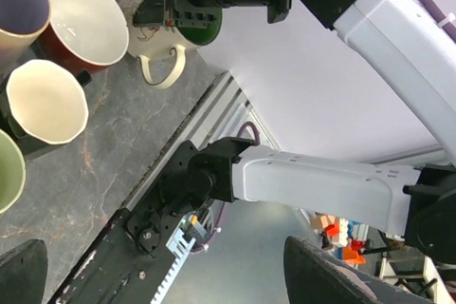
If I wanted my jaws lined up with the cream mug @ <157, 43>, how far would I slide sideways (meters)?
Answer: left 0.01
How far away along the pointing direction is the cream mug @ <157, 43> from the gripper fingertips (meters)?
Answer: 0.42
